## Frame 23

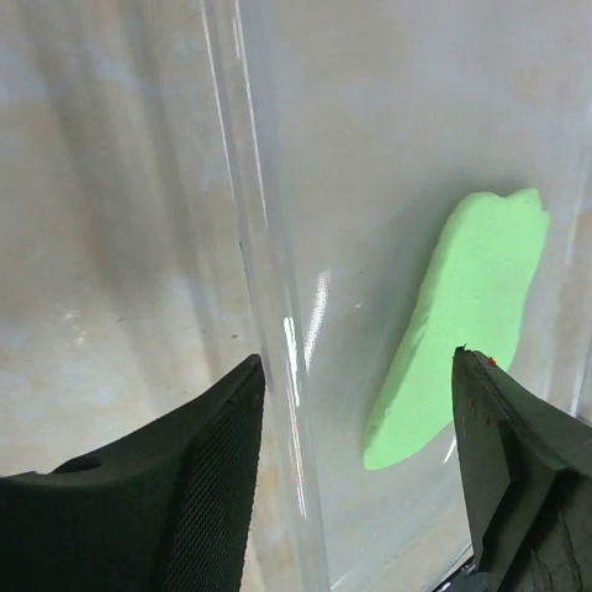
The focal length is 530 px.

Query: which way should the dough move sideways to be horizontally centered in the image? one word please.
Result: Left
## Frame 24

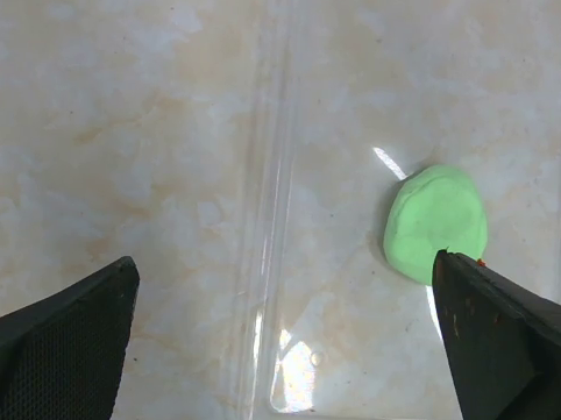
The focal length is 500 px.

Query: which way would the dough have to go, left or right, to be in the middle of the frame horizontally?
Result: Left
